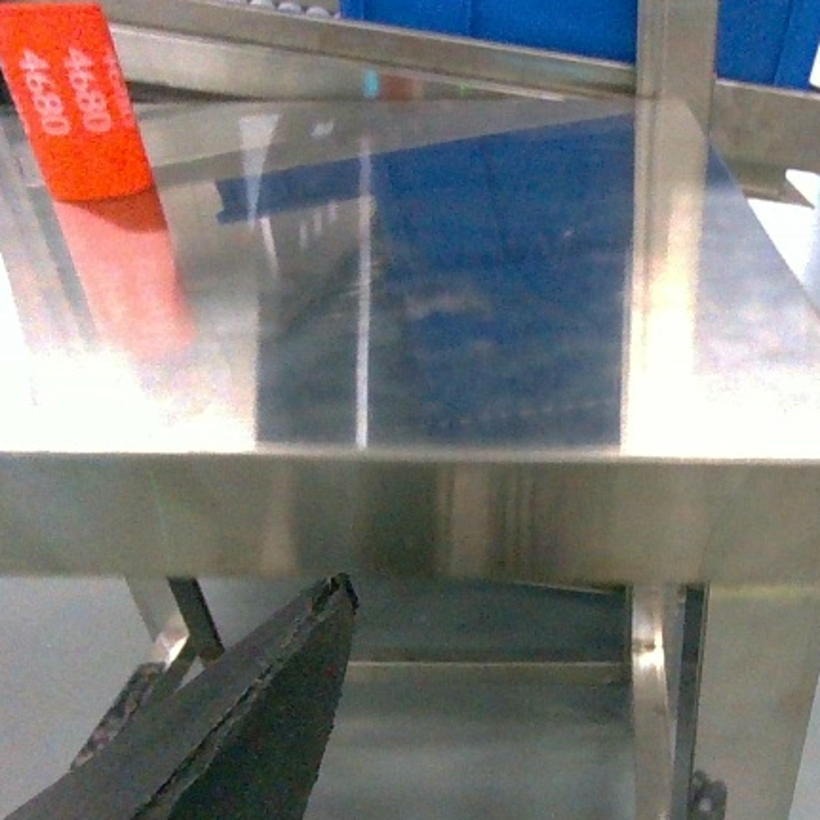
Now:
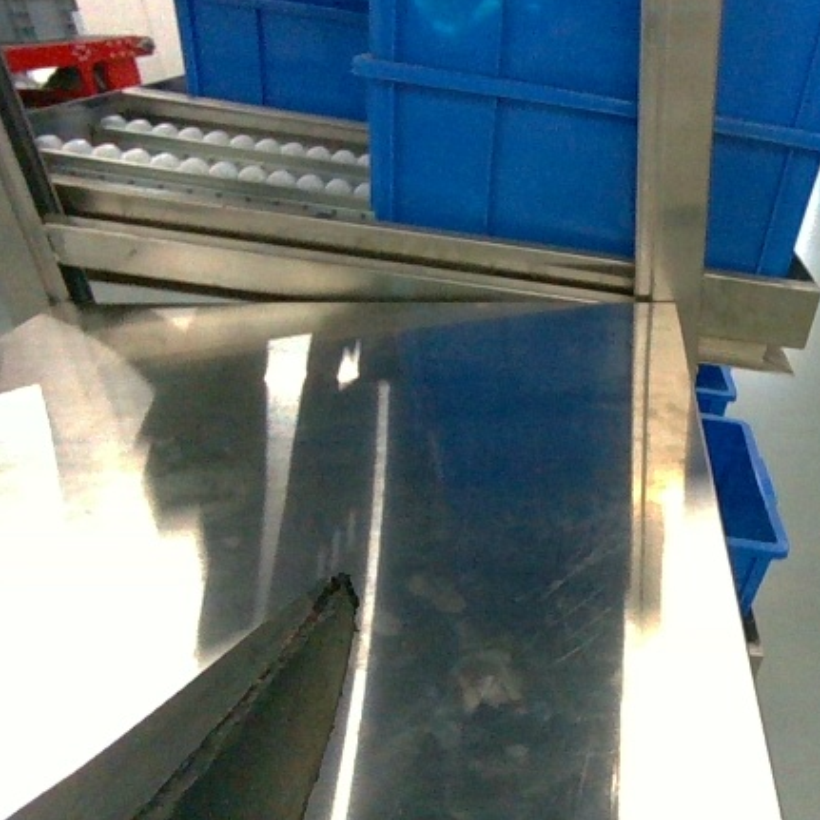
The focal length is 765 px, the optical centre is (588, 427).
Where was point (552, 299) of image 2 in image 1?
[545, 99]
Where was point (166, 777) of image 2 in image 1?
on the gripper
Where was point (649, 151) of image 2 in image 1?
out of view
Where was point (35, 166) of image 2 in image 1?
out of view
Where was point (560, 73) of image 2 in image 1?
out of view
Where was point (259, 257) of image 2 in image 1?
[211, 49]
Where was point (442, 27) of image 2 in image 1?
out of view
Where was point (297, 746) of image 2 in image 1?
on the gripper
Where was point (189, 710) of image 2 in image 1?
on the gripper
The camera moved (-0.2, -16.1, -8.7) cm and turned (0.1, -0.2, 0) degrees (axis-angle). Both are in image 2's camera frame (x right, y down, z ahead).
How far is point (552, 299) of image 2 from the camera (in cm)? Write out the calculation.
Match in image 1: (545, 99)
Lens distortion: small
With the camera's turn undone = (545, 99) rotated by (-0.1, 0.2, 0) degrees = (548, 101)
Shift in y = 101 - 299 = -198 px
Pixels from centre = 101 - 427 = -326 px
Depth = (focal length · move down - pixels from centre · move ahead) / shift = (765 · (-16.1) - (-326) · (-8.7)) / (-198) = (-12316.5 - 2836.2) / (-198) = -15152.7 / (-198) = 76.5 cm
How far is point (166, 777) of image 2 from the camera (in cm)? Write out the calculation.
Match in image 1: it moves with the camera, so can't triangulate
Depth ≈ 6.8 cm
